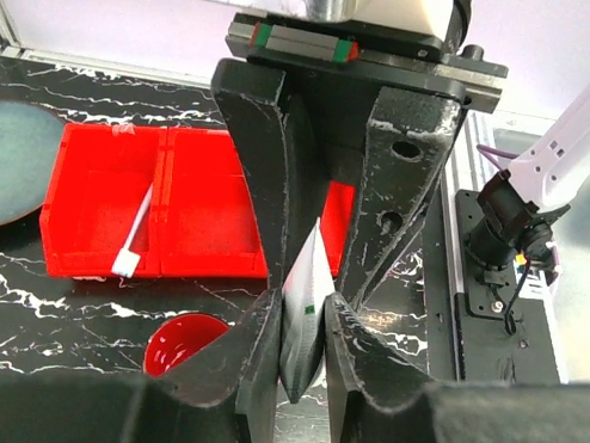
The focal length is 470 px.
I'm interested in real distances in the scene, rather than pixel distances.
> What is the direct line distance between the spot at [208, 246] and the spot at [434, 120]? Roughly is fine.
491 mm
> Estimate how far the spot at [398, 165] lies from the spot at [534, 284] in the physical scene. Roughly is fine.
568 mm
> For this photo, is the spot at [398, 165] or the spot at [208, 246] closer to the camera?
the spot at [398, 165]
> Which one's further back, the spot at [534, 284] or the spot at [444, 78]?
the spot at [534, 284]
